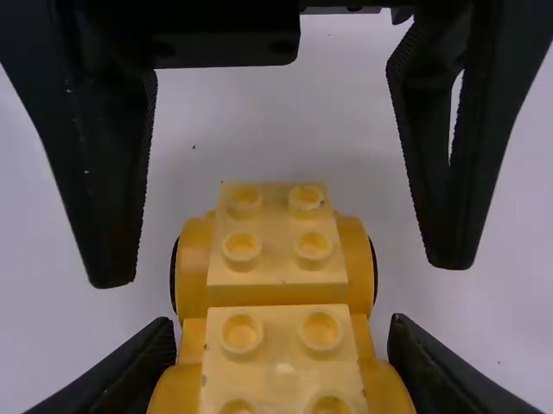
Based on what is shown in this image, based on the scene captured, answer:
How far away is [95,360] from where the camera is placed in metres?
0.106

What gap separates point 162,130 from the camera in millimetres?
186

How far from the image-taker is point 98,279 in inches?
2.99

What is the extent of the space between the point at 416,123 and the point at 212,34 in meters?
0.068

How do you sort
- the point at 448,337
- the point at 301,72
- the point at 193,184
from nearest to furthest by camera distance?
the point at 448,337, the point at 193,184, the point at 301,72

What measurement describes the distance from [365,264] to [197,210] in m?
0.081

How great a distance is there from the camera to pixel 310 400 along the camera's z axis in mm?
64

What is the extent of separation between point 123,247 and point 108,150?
2.5cm

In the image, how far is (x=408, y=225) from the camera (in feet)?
0.471

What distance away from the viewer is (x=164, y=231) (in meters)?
0.140

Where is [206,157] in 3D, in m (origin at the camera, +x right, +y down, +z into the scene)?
(-0.036, -0.027, 0.171)

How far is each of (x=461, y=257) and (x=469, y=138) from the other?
2.9 cm

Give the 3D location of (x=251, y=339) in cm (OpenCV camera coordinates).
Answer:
(-0.6, 2.8, 7.3)

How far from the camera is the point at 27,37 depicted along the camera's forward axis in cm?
6.2

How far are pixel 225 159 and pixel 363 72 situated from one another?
0.128 metres

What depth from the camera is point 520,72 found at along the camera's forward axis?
6.9cm

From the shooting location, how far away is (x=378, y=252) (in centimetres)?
13.4

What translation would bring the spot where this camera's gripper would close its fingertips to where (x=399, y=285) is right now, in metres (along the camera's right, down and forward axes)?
(0.044, -0.007, 0.030)

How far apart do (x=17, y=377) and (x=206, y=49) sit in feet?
0.389

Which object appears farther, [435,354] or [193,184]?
[193,184]

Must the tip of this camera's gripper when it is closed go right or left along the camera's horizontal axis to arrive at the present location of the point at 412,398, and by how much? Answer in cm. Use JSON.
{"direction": "right", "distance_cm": 3.0}

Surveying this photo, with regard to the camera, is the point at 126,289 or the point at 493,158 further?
the point at 126,289

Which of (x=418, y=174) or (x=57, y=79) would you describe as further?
(x=418, y=174)

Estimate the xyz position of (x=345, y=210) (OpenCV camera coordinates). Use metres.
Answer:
(0.030, 0.000, 0.149)

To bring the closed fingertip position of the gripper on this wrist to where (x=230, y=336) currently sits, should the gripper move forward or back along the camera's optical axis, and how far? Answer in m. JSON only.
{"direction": "back", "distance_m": 0.021}

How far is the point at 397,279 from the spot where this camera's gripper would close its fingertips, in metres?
0.055

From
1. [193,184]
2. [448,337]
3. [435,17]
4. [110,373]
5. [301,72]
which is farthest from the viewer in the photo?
[301,72]
